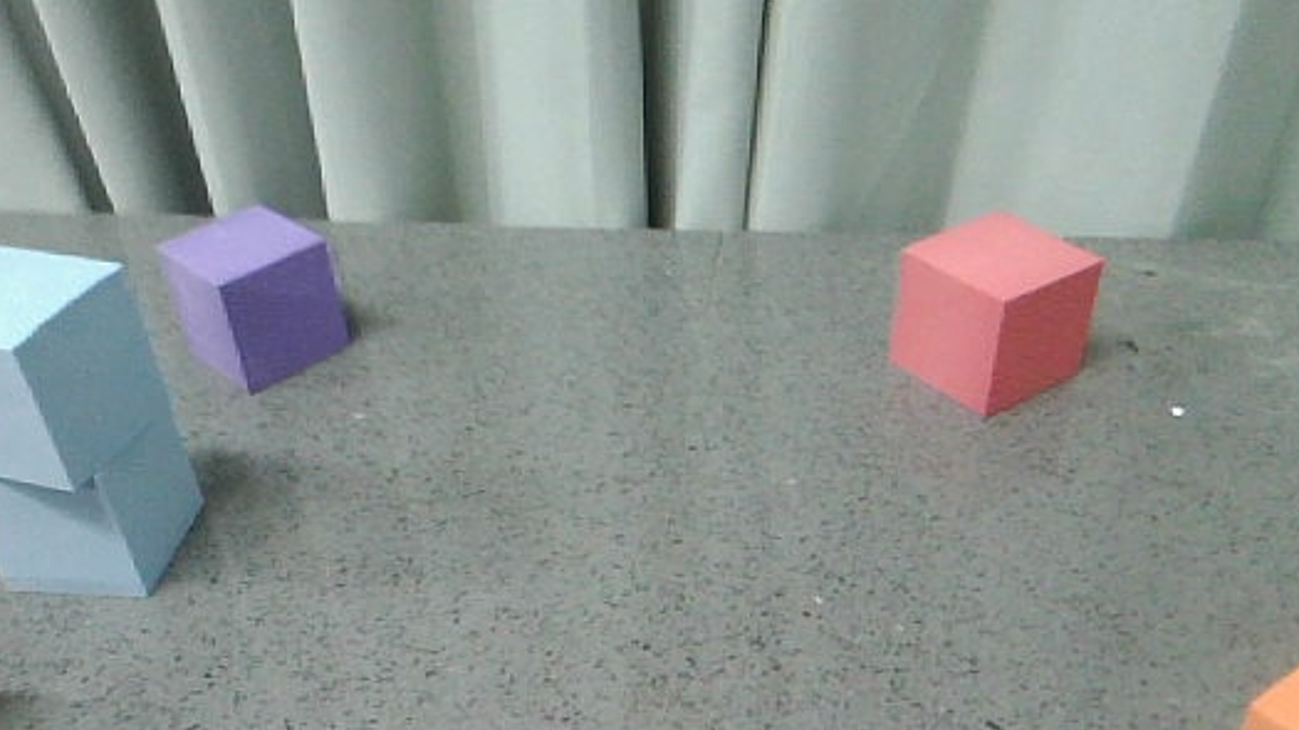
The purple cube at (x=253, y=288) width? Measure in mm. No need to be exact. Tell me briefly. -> Looks like 78 mm.
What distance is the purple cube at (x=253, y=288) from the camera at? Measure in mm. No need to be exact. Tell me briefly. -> About 573 mm.
